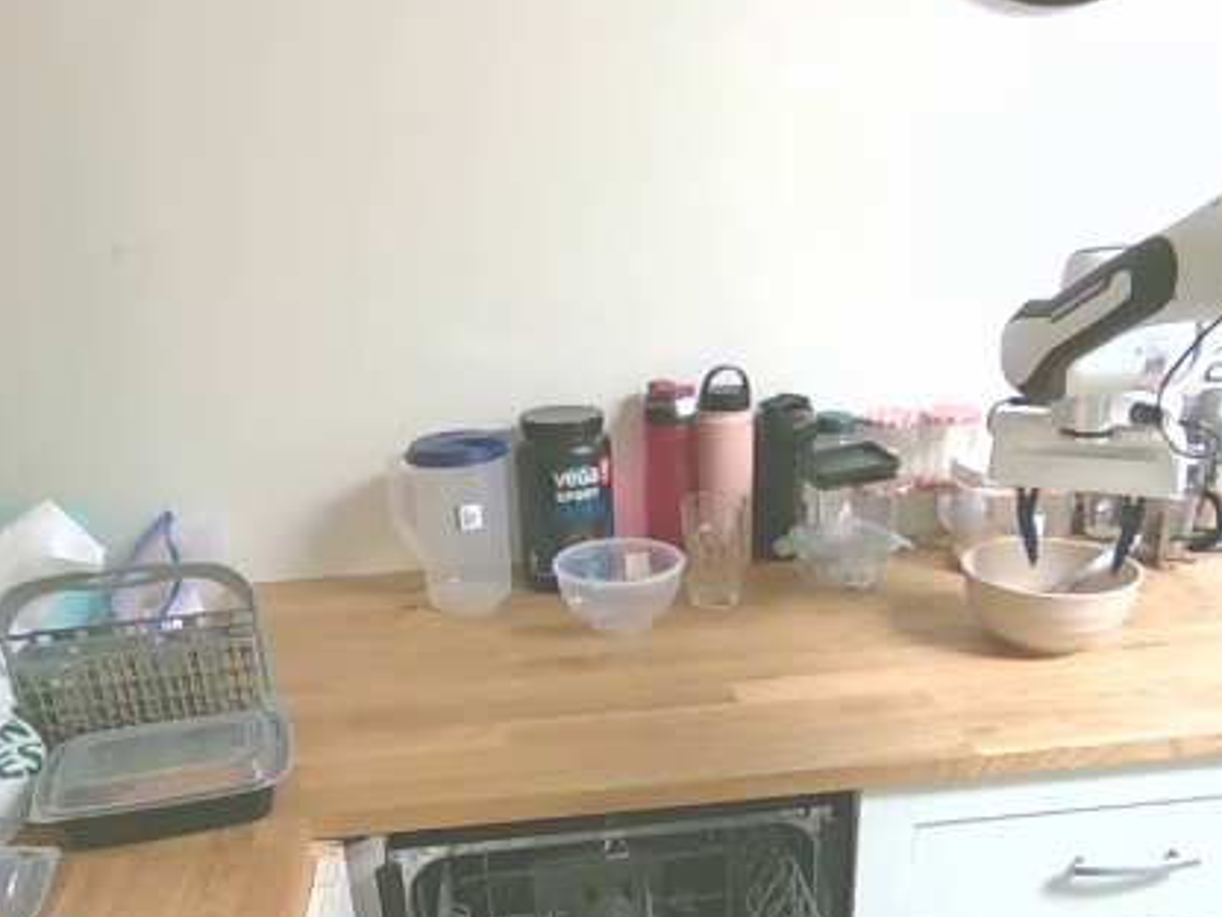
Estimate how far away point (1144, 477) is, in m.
1.21
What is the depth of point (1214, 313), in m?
0.91
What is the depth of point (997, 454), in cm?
127.7
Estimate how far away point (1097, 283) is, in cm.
97.7
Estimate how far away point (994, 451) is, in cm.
127.7
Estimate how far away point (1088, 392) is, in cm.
109.3
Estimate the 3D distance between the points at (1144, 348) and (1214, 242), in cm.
19.7
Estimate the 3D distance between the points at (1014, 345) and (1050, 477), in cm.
22.0
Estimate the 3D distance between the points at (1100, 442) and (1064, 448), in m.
0.04
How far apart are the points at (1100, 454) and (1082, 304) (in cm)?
27.3
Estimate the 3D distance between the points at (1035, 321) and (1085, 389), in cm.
8.3
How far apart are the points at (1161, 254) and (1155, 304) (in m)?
0.04
